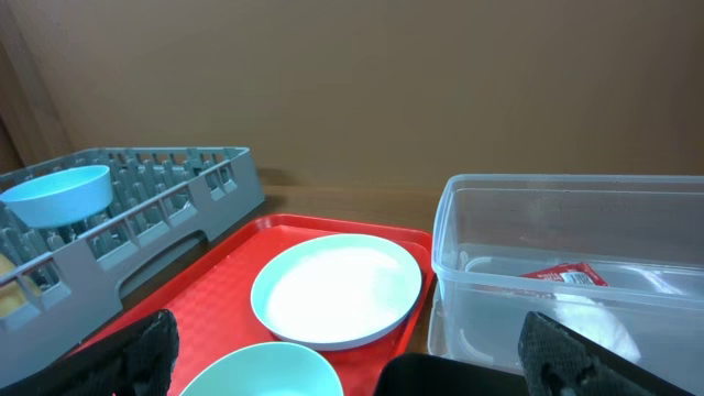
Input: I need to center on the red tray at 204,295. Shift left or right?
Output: Left
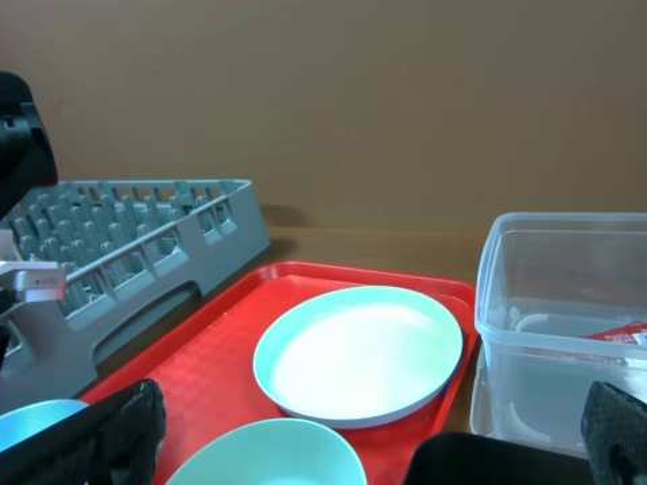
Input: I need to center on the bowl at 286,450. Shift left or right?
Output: Left
